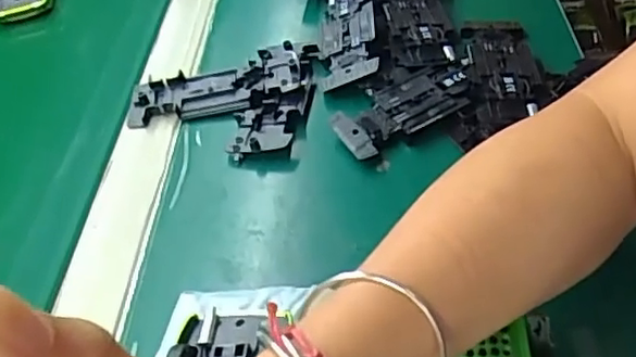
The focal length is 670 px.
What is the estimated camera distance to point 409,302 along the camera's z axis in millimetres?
240

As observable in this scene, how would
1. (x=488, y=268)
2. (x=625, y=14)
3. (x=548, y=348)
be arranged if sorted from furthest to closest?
(x=625, y=14)
(x=548, y=348)
(x=488, y=268)

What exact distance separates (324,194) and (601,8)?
0.613 m

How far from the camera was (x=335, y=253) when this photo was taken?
393mm

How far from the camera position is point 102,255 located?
418 millimetres

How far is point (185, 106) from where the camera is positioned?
1.640ft

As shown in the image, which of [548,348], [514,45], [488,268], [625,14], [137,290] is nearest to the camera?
[488,268]

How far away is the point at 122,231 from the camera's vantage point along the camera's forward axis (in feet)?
1.410

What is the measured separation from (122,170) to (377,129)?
0.565 feet

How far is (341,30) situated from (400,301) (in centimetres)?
31.9

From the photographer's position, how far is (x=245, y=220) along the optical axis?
16.59 inches

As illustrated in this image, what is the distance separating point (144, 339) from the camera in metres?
0.376

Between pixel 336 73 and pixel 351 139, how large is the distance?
0.071 meters

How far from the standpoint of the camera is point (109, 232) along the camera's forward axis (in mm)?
431

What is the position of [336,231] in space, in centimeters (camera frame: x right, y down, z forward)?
(1.2, 3.1, 40.4)

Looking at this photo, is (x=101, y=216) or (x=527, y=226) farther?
(x=101, y=216)

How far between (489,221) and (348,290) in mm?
65

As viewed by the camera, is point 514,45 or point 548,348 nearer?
point 548,348

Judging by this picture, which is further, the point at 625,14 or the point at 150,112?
the point at 625,14

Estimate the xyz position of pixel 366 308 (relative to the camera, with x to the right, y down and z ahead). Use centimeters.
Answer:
(1.8, 4.5, 23.6)

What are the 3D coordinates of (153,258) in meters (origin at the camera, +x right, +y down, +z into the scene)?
(-0.095, 0.046, 0.418)

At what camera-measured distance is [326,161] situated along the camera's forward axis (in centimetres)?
45.5

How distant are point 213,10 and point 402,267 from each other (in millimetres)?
415
